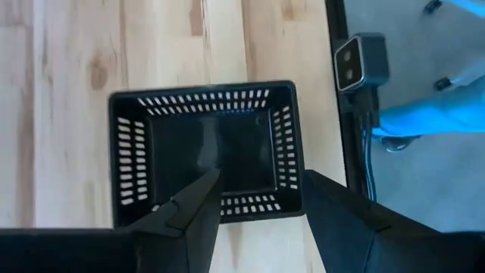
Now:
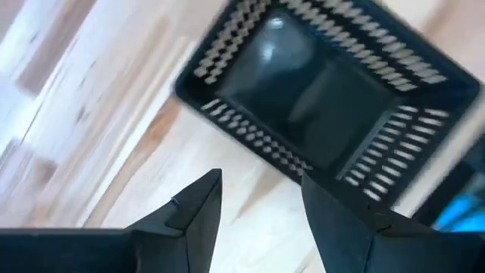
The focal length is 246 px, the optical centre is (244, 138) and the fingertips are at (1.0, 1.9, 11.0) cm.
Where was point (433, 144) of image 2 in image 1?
[293, 131]
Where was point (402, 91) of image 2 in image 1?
[264, 107]
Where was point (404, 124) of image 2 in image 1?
[280, 126]
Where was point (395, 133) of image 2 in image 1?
[280, 135]
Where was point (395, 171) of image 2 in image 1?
[294, 169]
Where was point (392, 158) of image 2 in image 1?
[289, 161]
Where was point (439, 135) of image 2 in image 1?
[293, 122]
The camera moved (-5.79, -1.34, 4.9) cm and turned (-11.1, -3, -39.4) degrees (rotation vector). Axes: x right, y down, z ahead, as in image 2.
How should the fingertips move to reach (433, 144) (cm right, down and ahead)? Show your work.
Match in image 1: (293, 131)
Lens distortion: small
With the camera's turn undone = (293, 131) rotated by (11.1, 3, 39.4) degrees = (315, 124)
Disparity in x = 315 - 433 = -118 px
Pixels from centre = 315 - 244 = 71 px
Depth = (focal length × move right - pixels from centre × move ahead) / disparity = (246 × (-5.79) - 71 × 4.9) / (-118) = (-1424.34 - 347.9) / (-118) = -1772.24 / (-118) = 15.0 cm
Right of the camera ≈ 11.7 cm
Down from the camera ≈ 0.4 cm
From the fingertips = (right, down, depth) - fingertips = (11.7, 0.4, 15.0) - (1.0, 1.9, 11.0) = (10.7, -1.5, 4.0) cm
Between the fingers? no
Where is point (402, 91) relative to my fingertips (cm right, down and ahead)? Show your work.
Match in image 1: (264, 107)
Lens distortion: small
With the camera's turn undone = (264, 107) rotated by (11.1, 3, 39.4) degrees = (309, 86)
Disparity in x = 309 - 402 = -93 px
Pixels from centre = 309 - 244 = 65 px
Depth = (focal length × move right - pixels from centre × move ahead) / disparity = (246 × (-5.79) - 65 × 4.9) / (-93) = (-1424.34 - 318.5) / (-93) = -1742.84 / (-93) = 18.7 cm
Right of the camera = (x - centre x) × depth / focal length = (402 - 244) × 18.7 / 246 = 12.0 cm
Down from the camera = (y - centre y) × depth / focal length = (91 - 138) × 18.7 / 246 = -3.6 cm
From the fingertips = (right, down, depth) - fingertips = (12.0, -3.6, 18.7) - (1.0, 1.9, 11.0) = (11.0, -5.5, 7.7) cm
Between the fingers? no
